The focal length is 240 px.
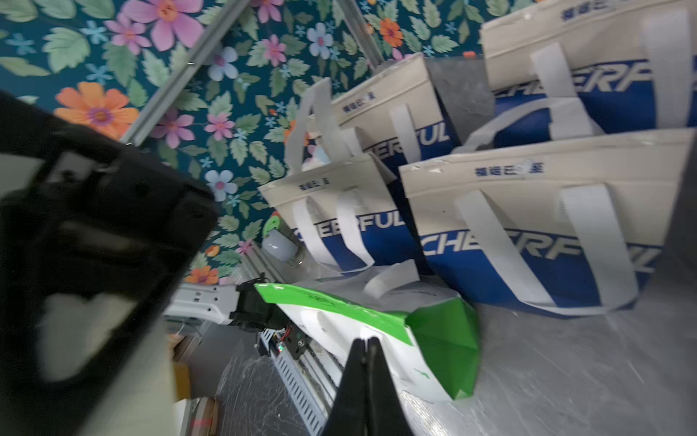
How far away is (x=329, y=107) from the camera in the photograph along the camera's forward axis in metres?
0.281

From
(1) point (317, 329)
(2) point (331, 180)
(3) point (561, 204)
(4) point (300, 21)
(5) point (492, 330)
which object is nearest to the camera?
(3) point (561, 204)

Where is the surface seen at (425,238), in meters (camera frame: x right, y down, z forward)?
(0.076, 0.028, 0.285)

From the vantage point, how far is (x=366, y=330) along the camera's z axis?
9.17 inches

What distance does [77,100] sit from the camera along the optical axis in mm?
467

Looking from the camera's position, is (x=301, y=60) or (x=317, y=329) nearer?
(x=317, y=329)

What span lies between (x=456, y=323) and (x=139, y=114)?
0.713 meters

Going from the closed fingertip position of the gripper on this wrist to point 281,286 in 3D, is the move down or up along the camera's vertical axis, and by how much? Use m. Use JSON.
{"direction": "down", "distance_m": 0.025}

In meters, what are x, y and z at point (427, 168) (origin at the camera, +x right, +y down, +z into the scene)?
(0.064, -0.039, 0.233)

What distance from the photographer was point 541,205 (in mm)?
214

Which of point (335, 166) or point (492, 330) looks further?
point (492, 330)

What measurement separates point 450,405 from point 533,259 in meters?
0.248

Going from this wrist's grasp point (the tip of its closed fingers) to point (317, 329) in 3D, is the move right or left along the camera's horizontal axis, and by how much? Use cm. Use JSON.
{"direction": "left", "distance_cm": 5.0}

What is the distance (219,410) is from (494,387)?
0.619 metres

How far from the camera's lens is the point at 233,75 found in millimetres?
611

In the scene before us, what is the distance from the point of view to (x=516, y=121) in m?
0.292

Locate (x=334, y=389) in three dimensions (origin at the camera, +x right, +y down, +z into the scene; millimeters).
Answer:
(-47, 307, 453)

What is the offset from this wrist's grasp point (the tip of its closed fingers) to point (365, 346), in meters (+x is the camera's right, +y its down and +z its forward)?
(0.001, -0.006, -0.008)

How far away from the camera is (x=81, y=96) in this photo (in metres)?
0.469

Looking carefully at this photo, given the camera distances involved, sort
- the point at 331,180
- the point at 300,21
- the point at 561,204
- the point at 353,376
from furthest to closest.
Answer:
the point at 300,21
the point at 331,180
the point at 561,204
the point at 353,376

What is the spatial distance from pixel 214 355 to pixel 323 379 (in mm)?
406

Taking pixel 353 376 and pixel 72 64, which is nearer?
pixel 353 376

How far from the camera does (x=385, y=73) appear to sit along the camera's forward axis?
311mm

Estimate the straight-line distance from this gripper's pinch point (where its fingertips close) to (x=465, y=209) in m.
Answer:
0.182

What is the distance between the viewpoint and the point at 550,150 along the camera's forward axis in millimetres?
188

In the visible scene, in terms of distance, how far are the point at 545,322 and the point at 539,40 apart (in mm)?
326

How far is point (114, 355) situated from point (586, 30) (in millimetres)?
394
